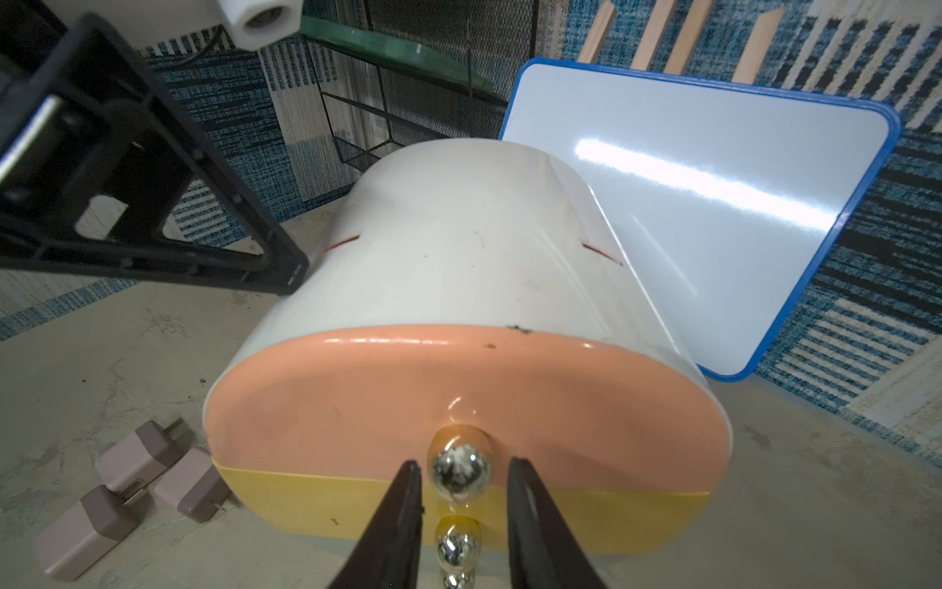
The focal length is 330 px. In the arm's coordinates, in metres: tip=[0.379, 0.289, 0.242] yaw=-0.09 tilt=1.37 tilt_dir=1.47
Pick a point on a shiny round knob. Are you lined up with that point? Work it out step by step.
Shiny round knob: pixel (459, 450)
Where the gripper would land if it went straight down: (467, 480)
Gap right in the image ≈ -0.003 m
Gap up in the image ≈ 0.007 m
Image right, in the arm's axes = (cos(yaw), sin(yaw)) = (cos(-0.09), sin(-0.09)) = (0.996, -0.090)
Image up, in the arm's axes = (-sin(yaw), cos(yaw)) = (0.090, 0.996)
Move = gap right × image right + gap up × image up = -0.003 × (0.996, -0.090) + 0.007 × (0.090, 0.996) = (-0.002, 0.007) m
New position = tip + move = (0.379, 0.289) + (-0.002, 0.007) = (0.377, 0.296) m
Distance to move = √((-0.002)² + 0.007²) = 0.007 m
Lined up (within 0.02 m)? 0.007 < 0.02, so yes
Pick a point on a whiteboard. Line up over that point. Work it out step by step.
Whiteboard: pixel (727, 173)
Where the gripper would land if it went straight down: (467, 480)
Gap right in the image ≈ 0.215 m
Gap up in the image ≈ 0.229 m
Image right, in the arm's axes = (cos(yaw), sin(yaw)) = (cos(-0.09), sin(-0.09)) = (0.996, -0.090)
Image up, in the arm's axes = (-sin(yaw), cos(yaw)) = (0.090, 0.996)
Move = gap right × image right + gap up × image up = 0.215 × (0.996, -0.090) + 0.229 × (0.090, 0.996) = (0.235, 0.209) m
New position = tip + move = (0.379, 0.289) + (0.235, 0.209) = (0.614, 0.498) m
Distance to move = √(0.235² + 0.209²) = 0.314 m
Lined up to begin with (within 0.02 m)? 0.314 ≥ 0.02, so no
